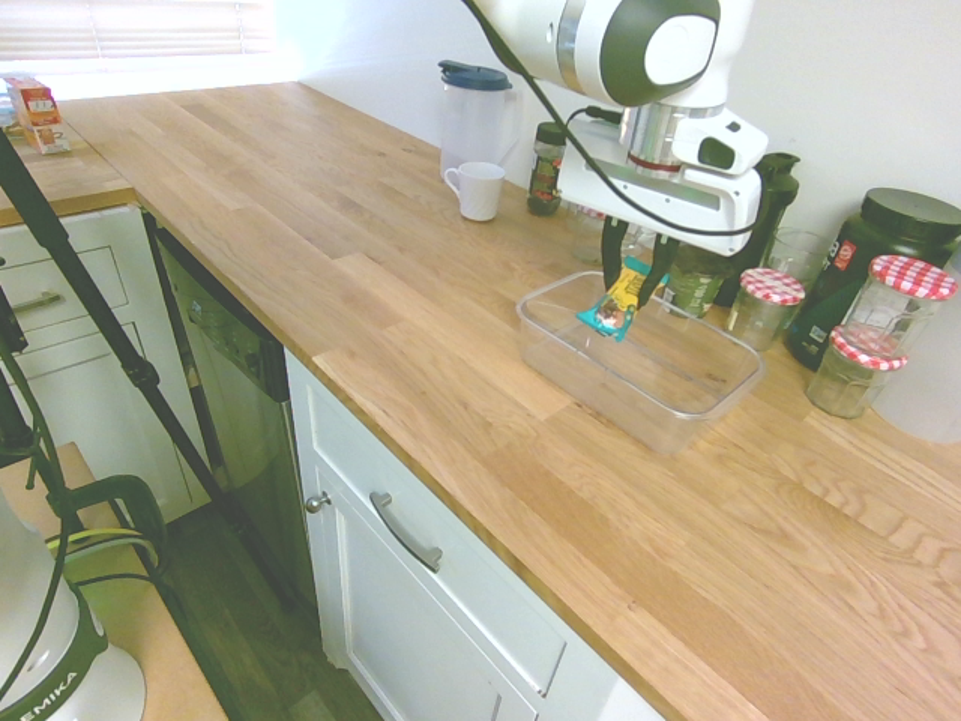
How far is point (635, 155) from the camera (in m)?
0.551
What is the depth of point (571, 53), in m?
0.437
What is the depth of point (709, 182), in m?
0.525
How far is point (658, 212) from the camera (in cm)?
57.2
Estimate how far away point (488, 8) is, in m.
0.469
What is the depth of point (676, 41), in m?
0.419
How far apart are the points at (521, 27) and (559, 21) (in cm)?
4.4
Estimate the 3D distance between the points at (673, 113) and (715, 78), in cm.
4.0
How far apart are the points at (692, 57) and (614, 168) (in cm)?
15.4
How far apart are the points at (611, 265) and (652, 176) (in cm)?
10.9
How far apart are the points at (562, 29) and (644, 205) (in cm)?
19.6
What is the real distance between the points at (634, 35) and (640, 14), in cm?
1.3
